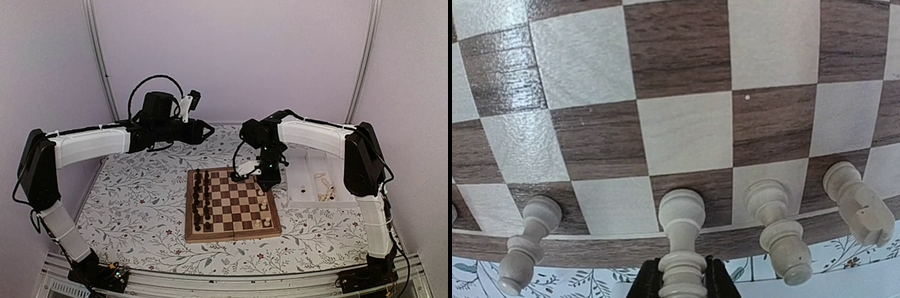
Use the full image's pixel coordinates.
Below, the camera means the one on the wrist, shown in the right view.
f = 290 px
1. how far ahead along the gripper direction is the board at [677, 49]
I need it in cm. Return JSON.
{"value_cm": 2.4}
2. Which horizontal and vertical shift centers the end effector on the board at [677, 49]? I need it in cm. Return JSON. Count right and up as positive.
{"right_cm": -0.1, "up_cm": 7.1}
